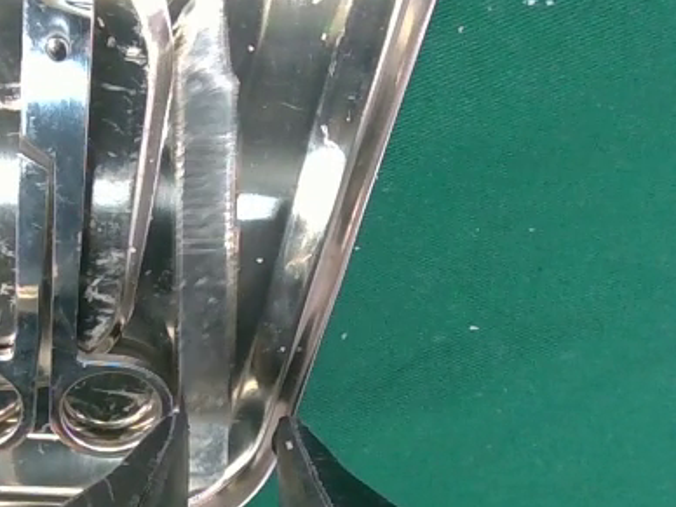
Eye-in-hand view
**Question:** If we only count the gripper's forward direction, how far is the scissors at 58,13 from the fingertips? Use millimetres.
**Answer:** 24 mm

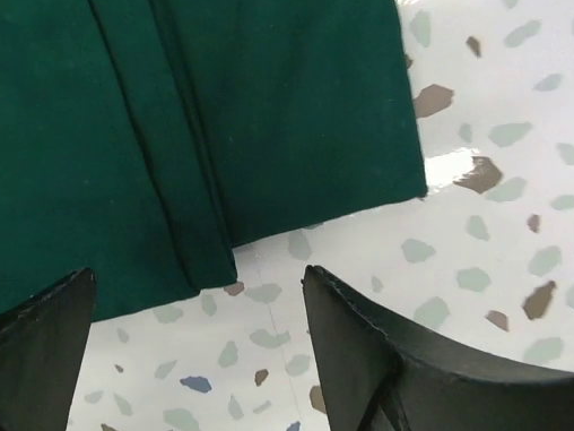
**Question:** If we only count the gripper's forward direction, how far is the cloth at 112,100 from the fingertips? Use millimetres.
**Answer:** 60 mm

